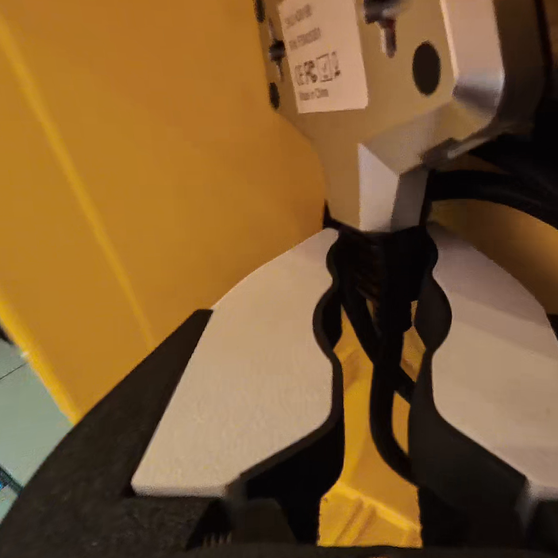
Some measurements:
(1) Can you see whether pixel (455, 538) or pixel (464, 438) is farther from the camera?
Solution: Probably pixel (455, 538).
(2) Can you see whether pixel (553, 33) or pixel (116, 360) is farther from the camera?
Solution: Probably pixel (116, 360).
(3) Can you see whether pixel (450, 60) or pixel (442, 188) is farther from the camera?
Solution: Probably pixel (442, 188).
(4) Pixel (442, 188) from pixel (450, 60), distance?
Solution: roughly 2.4 in
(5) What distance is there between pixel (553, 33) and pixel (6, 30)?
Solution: They're about 4.4 in apart.
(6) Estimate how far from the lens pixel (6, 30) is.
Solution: Roughly 4.0 in.
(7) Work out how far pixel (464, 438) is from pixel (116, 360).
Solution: About 4.0 in apart.
